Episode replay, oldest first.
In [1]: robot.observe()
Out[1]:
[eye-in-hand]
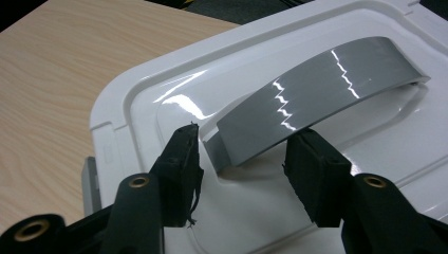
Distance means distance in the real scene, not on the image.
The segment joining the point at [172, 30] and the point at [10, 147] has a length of 283 millimeters.
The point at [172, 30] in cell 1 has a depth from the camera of 388 millimeters.
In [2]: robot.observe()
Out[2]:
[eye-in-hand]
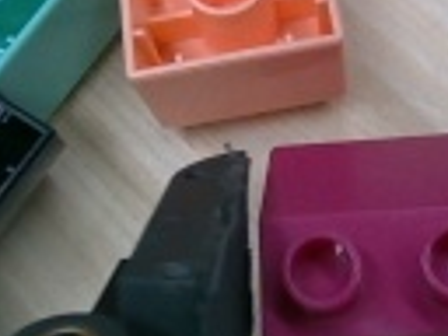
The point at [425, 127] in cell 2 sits 127 millimeters from the camera.
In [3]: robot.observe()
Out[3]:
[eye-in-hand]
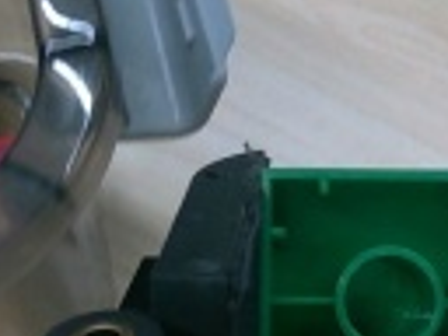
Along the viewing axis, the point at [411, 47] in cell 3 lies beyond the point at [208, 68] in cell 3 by 136 millimeters.
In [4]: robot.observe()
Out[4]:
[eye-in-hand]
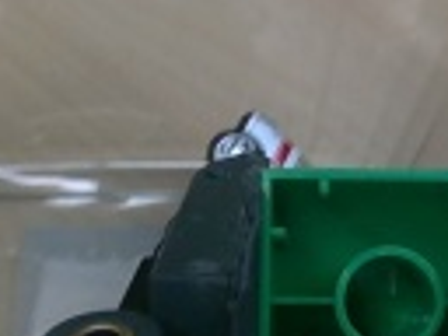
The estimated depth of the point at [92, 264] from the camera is 265 millimeters.
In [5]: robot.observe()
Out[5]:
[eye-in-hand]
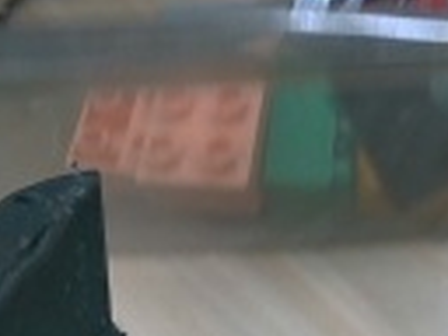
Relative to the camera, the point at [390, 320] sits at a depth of 231 millimeters.
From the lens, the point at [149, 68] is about 128 millimeters away.
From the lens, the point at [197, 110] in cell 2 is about 123 millimeters away.
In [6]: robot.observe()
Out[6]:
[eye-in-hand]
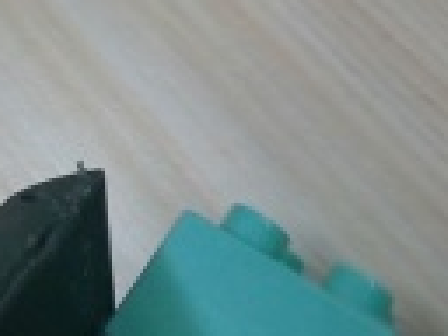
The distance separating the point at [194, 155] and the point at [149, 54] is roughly 23 millimeters.
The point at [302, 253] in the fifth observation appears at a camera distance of 245 millimeters.
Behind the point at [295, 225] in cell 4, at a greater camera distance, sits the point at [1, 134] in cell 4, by 199 millimeters.
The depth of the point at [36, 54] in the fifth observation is 130 millimeters.
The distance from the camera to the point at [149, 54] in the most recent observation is 147 millimeters.
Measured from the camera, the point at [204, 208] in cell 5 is 226 millimeters away.
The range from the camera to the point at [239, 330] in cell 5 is 235 millimeters.
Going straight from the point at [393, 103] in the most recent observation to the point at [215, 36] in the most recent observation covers 36 millimeters.
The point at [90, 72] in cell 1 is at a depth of 355 millimeters.
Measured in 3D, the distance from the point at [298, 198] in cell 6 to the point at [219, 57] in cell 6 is 32 millimeters.
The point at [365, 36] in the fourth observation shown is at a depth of 307 millimeters.
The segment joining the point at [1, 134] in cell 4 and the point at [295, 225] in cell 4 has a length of 219 millimeters.
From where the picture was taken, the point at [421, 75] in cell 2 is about 130 millimeters away.
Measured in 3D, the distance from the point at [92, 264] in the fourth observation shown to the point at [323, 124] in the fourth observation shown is 99 millimeters.
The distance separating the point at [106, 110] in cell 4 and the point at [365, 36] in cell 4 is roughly 107 millimeters.
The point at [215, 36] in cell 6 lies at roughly 145 millimeters from the camera.
